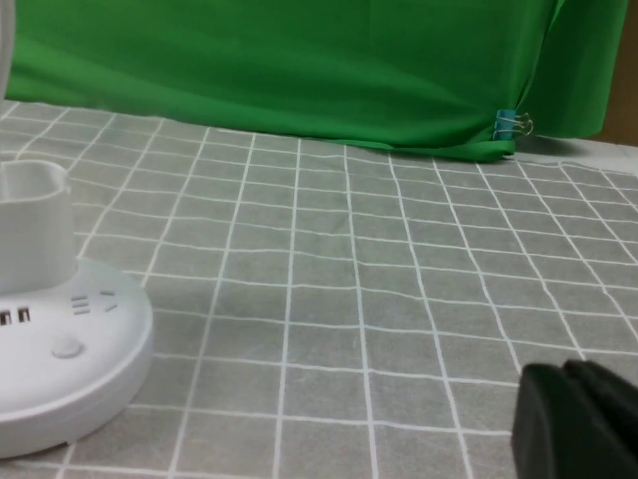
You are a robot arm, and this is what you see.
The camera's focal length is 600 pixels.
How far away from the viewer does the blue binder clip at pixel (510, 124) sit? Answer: 63.1 centimeters or so.
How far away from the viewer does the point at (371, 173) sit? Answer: 58.1 centimeters or so.
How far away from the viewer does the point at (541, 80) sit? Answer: 64.1 centimeters or so.
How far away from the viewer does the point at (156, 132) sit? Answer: 60.3 centimeters or so.
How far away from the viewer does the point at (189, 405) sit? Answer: 31.0 centimeters or so.
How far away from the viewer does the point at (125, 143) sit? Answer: 57.2 centimeters or so.
